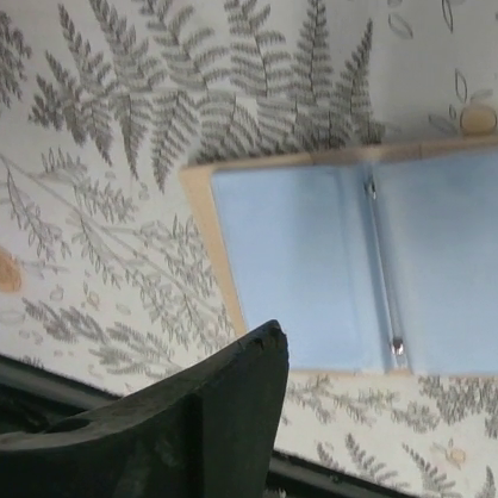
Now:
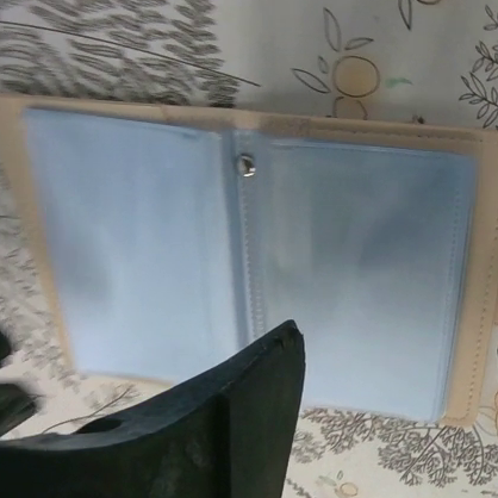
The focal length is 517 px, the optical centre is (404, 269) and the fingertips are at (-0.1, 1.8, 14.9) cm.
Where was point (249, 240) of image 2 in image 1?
[380, 247]
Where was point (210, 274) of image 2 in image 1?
[353, 276]
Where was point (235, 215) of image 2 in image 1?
[369, 229]
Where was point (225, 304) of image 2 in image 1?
[367, 298]
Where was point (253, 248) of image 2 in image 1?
[383, 253]
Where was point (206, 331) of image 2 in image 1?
[353, 322]
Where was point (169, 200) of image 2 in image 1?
[317, 222]
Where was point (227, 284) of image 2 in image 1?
[367, 282]
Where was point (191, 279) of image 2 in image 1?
[335, 282]
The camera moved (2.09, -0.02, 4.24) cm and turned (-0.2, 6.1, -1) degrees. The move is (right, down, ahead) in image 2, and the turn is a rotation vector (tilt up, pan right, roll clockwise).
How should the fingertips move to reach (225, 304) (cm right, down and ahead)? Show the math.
Match in image 1: (367, 298)
Lens distortion: small
With the camera's turn undone = (367, 298) rotated by (0.2, -6.1, 1) degrees = (311, 295)
Parallax in x = 311 - 225 = 86 px
Pixels from centre = 311 - 404 = -93 px
Depth = (focal length * move right - pixels from centre * move ahead) / parallax = (517 * 2.09 - (-93) * 4.24) / 86 = (1080.53 - (-394.32)) / 86 = 1474.85 / 86 = 17.1 cm
Right of the camera = (x - centre x) * depth / focal length = (225 - 404) * 17.1 / 517 = -5.9 cm
Down from the camera = (y - centre y) * depth / focal length = (304 - 269) * 17.1 / 517 = 1.2 cm
Offset = (right, down, depth) - fingertips = (-5.9, 1.2, 17.1) - (-0.1, 1.8, 14.9) = (-5.8, -0.6, 2.2) cm
Between the fingers? no
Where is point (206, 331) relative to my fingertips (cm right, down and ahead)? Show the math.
Match in image 1: (353, 322)
Lens distortion: small
With the camera's turn undone = (353, 322) rotated by (0.2, -6.1, 1) degrees = (296, 320)
Parallax in x = 296 - 206 = 90 px
Pixels from centre = 296 - 404 = -108 px
Depth = (focal length * move right - pixels from centre * move ahead) / parallax = (517 * 2.09 - (-108) * 4.24) / 90 = (1080.53 - (-457.92)) / 90 = 1538.45 / 90 = 17.1 cm
Right of the camera = (x - centre x) * depth / focal length = (206 - 404) * 17.1 / 517 = -6.5 cm
Down from the camera = (y - centre y) * depth / focal length = (331 - 269) * 17.1 / 517 = 2.1 cm
Offset = (right, down, depth) - fingertips = (-6.5, 2.1, 17.1) - (-0.1, 1.8, 14.9) = (-6.4, 0.3, 2.2) cm
Between the fingers? no
